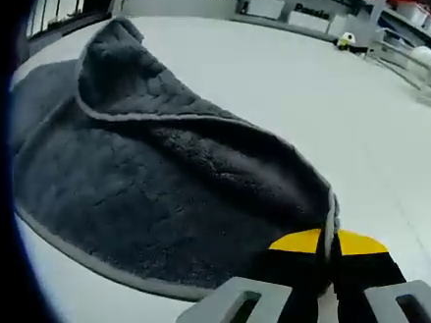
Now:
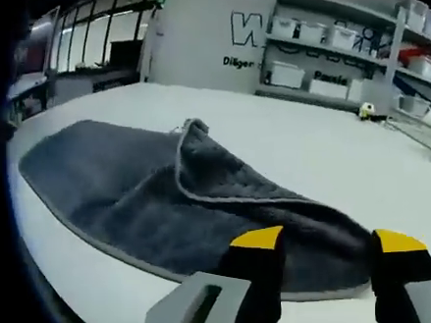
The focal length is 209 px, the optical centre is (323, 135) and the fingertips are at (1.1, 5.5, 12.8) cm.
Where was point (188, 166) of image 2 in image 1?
[93, 71]
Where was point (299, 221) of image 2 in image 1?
[212, 155]
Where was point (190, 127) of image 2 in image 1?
[111, 24]
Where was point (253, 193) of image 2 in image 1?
[159, 107]
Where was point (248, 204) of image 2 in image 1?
[147, 123]
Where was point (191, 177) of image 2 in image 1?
[95, 86]
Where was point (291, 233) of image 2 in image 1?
[198, 177]
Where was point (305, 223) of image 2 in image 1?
[223, 160]
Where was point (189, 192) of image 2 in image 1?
[90, 109]
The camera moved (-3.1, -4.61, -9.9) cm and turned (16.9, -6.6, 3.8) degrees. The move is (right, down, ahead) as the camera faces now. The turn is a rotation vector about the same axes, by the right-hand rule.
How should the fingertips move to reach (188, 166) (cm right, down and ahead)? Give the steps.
Match in image 1: (93, 71)
Lens distortion: too large to triangulate
Depth by eye: about 22.1 cm
Right of the camera: about -17.2 cm
Down from the camera: about 3.9 cm
From the fingertips = (right, down, depth) - fingertips = (-17.2, 3.9, 22.1) - (1.1, 5.5, 12.8) = (-18.3, -1.6, 9.3) cm
If I closed now, would that point be between the fingertips? no
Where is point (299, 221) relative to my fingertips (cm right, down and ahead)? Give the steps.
Match in image 1: (212, 155)
Lens distortion: too large to triangulate
Depth by eye: about 22.4 cm
Right of the camera: about -2.7 cm
Down from the camera: about 9.9 cm
From the fingertips = (right, down, depth) - fingertips = (-2.7, 9.9, 22.4) - (1.1, 5.5, 12.8) = (-3.8, 4.4, 9.6) cm
If I closed now, would that point be between the fingertips? no
